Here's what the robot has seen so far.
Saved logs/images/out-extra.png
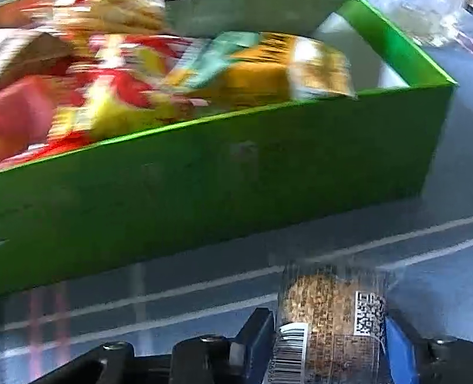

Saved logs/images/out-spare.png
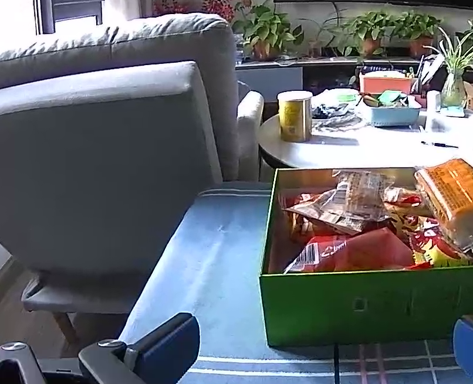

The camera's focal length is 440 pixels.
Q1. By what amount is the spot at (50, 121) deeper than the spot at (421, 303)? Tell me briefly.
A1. About 31.3cm.

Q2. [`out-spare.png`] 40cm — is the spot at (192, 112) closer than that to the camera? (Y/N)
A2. N

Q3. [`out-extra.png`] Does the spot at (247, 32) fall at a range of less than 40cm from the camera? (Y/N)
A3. Y

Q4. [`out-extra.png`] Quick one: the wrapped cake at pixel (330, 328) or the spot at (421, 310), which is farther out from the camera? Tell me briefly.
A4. The spot at (421, 310) is deeper.

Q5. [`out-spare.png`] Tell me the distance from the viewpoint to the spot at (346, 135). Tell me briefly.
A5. 109.5cm or so.

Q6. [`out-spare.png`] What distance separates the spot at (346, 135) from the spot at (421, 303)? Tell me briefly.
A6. Approximately 84.9cm.

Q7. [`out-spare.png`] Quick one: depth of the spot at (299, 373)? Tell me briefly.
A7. Around 29.5cm.

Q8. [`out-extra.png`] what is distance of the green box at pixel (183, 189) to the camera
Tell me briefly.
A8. About 16.9cm.

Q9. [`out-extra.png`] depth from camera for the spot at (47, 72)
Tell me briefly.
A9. Around 19.4cm.

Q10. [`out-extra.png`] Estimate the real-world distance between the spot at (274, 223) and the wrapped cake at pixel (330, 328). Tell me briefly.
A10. Roughly 7.2cm.

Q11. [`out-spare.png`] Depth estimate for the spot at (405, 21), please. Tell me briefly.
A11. It's 228.3cm away.

